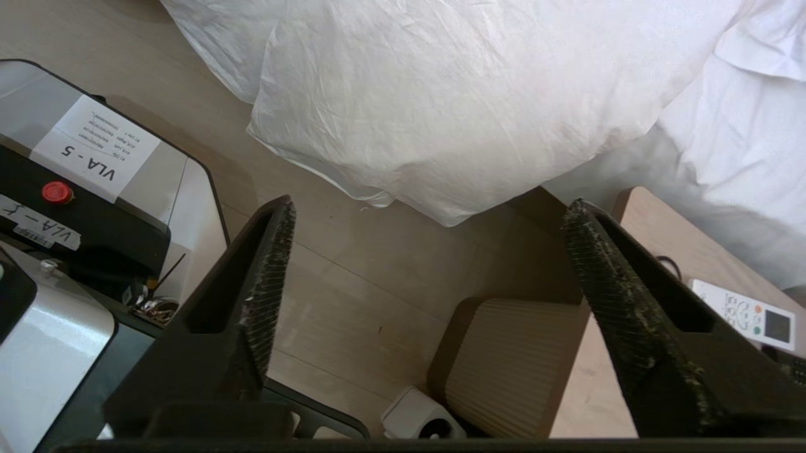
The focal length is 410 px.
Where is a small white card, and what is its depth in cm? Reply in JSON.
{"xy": [96, 146], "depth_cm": 50.3}
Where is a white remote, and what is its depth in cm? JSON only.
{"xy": [759, 319], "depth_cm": 50.8}
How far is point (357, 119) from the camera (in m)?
0.455
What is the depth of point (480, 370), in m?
0.733
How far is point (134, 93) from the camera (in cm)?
75.0
